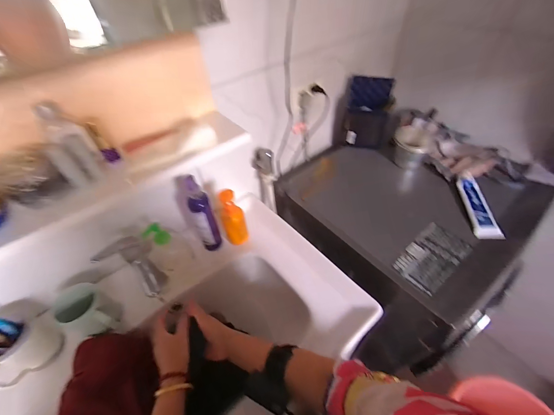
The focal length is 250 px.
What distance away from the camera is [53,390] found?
0.492 meters

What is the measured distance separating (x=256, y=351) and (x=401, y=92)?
1.007 m

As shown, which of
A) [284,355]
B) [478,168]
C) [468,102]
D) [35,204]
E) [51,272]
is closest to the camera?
[35,204]

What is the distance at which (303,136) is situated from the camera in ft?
2.487

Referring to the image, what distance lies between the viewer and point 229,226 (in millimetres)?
617

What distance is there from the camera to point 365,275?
0.752m

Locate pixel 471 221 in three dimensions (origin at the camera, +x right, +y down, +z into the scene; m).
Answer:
(0.463, 0.034, 0.597)

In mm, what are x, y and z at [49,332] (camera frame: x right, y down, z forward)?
(-477, 264, 525)

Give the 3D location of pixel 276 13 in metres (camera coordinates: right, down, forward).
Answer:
(-0.001, -0.401, 0.519)

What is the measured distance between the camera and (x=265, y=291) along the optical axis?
0.649 metres

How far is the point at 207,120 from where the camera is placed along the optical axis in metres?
0.512

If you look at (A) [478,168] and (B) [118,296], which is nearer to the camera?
(B) [118,296]

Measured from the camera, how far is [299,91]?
0.674m

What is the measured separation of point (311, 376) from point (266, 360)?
8.0 cm

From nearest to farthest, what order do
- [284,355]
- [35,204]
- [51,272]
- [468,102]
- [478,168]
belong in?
[35,204]
[284,355]
[51,272]
[478,168]
[468,102]

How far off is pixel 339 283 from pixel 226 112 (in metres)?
0.486

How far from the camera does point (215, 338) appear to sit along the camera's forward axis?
18.62 inches

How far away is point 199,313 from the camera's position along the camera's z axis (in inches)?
19.66

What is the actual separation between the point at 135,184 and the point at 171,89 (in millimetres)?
191

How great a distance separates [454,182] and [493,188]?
0.128 m

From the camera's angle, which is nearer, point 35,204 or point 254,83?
point 35,204

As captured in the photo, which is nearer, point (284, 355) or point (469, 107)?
point (284, 355)

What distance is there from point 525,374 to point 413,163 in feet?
3.539
